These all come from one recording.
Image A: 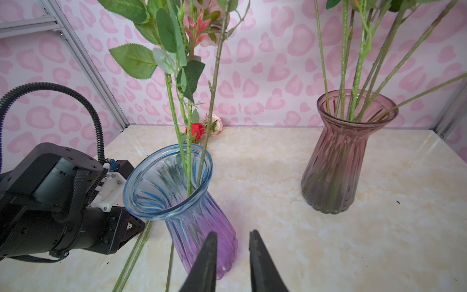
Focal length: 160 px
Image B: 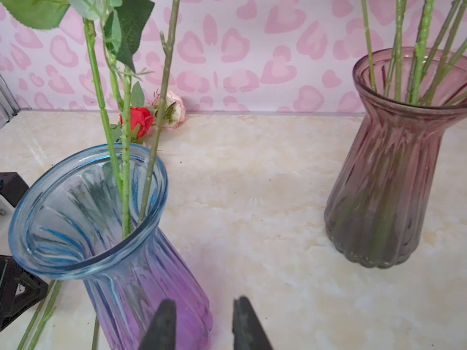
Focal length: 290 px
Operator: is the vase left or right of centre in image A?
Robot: Left
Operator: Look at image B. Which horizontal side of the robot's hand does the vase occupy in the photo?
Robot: Left
